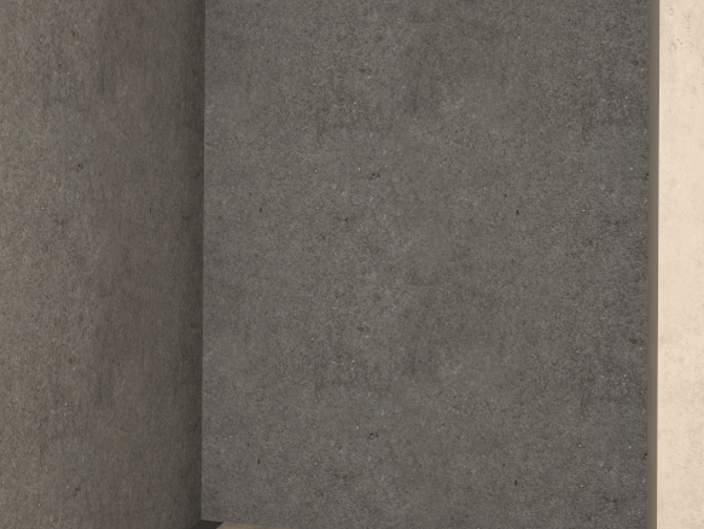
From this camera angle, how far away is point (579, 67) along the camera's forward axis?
12.9 feet

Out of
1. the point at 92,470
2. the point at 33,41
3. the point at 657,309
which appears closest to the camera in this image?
the point at 33,41

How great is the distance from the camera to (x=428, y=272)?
162 inches

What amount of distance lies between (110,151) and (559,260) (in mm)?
1678

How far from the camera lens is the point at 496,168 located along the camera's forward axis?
403 cm

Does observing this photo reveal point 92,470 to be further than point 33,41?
Yes

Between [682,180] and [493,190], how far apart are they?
1006 mm

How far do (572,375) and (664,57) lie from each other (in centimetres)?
134

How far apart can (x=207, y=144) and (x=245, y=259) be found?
49cm

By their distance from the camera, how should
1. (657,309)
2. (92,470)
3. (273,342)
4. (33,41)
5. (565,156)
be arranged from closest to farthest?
(33,41), (657,309), (92,470), (565,156), (273,342)

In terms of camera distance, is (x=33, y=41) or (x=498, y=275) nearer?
(x=33, y=41)

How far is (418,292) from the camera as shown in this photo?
162 inches

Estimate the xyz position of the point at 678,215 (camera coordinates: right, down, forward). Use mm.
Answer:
(926, -142, 3127)

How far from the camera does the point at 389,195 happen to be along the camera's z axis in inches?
162

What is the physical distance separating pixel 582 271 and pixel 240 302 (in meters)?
1.32

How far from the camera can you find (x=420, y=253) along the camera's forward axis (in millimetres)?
4109

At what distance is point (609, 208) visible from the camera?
12.9 feet

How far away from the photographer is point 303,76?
164 inches

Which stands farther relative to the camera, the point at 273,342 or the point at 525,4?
the point at 273,342

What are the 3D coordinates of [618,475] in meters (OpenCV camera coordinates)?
(0.95, 0.75, 3.99)

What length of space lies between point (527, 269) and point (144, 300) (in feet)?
4.62

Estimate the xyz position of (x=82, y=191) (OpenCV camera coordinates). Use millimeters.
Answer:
(-837, -226, 3274)

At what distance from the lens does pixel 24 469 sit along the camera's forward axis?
9.83ft
